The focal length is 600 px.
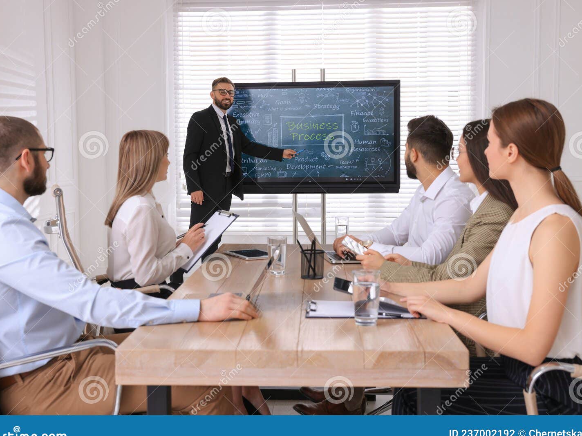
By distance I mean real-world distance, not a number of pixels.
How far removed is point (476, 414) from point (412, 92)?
13.5 ft

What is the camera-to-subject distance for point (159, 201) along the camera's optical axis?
535cm

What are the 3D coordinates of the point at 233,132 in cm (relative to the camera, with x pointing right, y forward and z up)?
(-42, 438, 62)

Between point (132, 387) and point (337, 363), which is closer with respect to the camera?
point (337, 363)

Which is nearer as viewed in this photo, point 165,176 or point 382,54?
point 165,176

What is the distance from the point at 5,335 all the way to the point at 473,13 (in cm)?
477

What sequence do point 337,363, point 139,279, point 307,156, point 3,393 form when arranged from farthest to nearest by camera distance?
1. point 307,156
2. point 139,279
3. point 3,393
4. point 337,363

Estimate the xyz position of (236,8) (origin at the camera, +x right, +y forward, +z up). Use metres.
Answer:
(-0.48, 5.24, 1.83)

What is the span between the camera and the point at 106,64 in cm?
519

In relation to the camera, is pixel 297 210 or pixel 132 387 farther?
pixel 297 210

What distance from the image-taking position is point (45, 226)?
83.1 inches

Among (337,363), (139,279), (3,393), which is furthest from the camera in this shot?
(139,279)

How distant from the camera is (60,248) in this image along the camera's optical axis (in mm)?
4642

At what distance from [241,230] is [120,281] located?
2.90 m

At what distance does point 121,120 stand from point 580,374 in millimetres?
4572

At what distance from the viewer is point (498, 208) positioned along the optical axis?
2.00 m

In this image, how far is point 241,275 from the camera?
2.16 meters

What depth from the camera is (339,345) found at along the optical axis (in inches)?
53.1

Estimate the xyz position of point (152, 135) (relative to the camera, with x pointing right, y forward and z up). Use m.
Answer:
(-0.62, 2.66, 0.37)

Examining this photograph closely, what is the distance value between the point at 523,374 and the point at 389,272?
592mm

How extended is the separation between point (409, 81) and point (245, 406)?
376 cm

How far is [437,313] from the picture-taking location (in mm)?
1556

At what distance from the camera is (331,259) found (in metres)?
2.44
